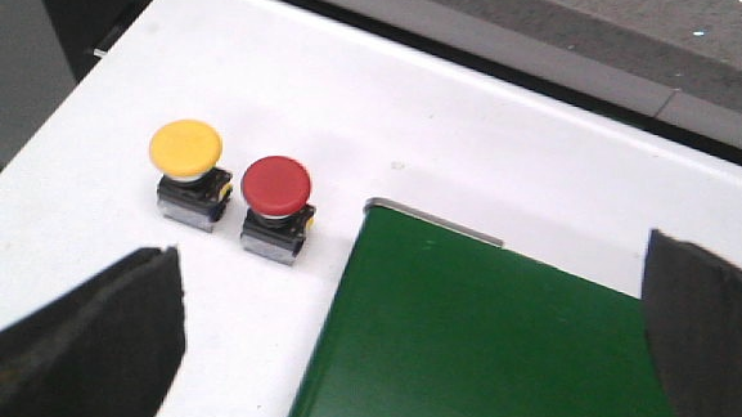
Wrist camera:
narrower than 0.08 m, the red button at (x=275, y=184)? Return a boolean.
True
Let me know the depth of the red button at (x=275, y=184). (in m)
From the lens, the red button at (x=275, y=184) is about 0.351 m away.
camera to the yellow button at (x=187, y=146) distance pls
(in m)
Measured from the camera, the yellow button at (x=187, y=146) is 0.355 m away.
